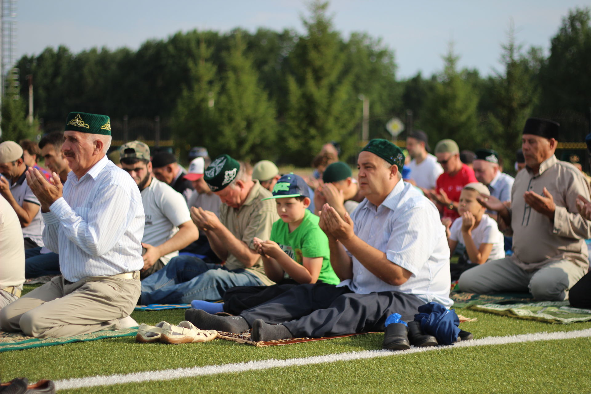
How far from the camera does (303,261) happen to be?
16.3 feet

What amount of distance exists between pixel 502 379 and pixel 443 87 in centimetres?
2070

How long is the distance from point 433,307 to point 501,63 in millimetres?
17961

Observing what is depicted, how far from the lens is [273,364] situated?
3459 mm

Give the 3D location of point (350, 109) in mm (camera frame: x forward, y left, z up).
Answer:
(28547, -2824, 4516)

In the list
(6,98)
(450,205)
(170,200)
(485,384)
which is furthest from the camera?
(6,98)

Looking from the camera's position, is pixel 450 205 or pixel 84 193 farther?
pixel 450 205

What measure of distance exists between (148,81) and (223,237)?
60.1 meters

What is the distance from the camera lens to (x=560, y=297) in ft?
18.9

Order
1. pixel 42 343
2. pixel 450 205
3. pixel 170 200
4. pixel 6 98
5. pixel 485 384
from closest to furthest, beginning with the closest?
pixel 485 384 → pixel 42 343 → pixel 170 200 → pixel 450 205 → pixel 6 98

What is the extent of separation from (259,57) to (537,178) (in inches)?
2363

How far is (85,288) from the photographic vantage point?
4.09 m

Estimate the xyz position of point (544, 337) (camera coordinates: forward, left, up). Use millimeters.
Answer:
(4305, -1933, -1087)

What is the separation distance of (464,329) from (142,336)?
2530 mm

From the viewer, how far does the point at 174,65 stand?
60.1m

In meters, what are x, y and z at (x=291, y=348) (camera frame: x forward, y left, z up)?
(3.83, 0.03, -1.05)

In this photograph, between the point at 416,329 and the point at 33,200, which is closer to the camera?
the point at 416,329

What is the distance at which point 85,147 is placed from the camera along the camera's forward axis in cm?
413

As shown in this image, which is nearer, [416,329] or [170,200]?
[416,329]

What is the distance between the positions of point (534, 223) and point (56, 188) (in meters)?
4.80

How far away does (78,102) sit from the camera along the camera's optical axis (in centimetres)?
6412

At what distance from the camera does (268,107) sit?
1161 inches

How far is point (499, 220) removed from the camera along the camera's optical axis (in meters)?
6.52
